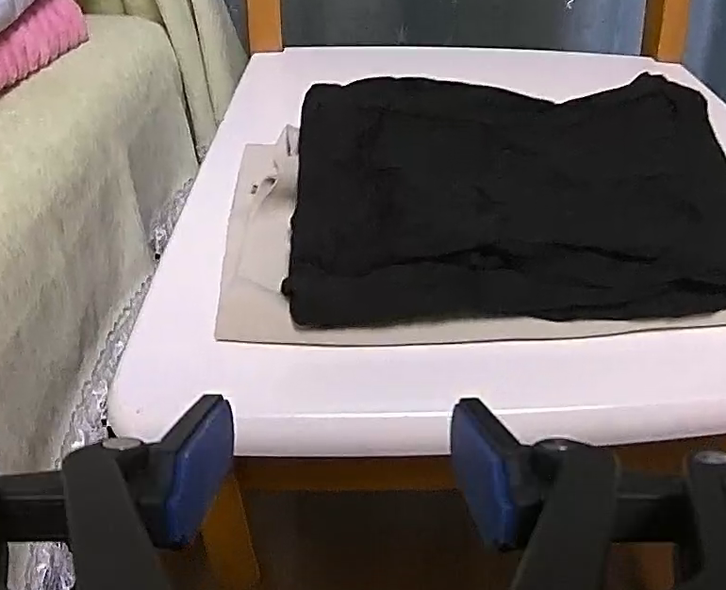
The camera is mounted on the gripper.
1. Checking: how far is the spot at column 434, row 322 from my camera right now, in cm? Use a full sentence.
Looking through the camera, the spot at column 434, row 322 is about 27.3 cm away.
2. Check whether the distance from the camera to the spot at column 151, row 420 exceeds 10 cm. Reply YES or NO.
YES
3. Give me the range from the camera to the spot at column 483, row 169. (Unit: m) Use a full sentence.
The estimated depth of the spot at column 483, row 169 from the camera is 0.308 m.
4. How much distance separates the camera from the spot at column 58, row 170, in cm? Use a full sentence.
Looking through the camera, the spot at column 58, row 170 is about 46.1 cm away.
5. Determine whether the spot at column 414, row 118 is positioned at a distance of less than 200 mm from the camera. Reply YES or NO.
NO
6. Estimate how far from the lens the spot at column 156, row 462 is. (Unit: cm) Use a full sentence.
In camera coordinates, the spot at column 156, row 462 has a depth of 10.7 cm.
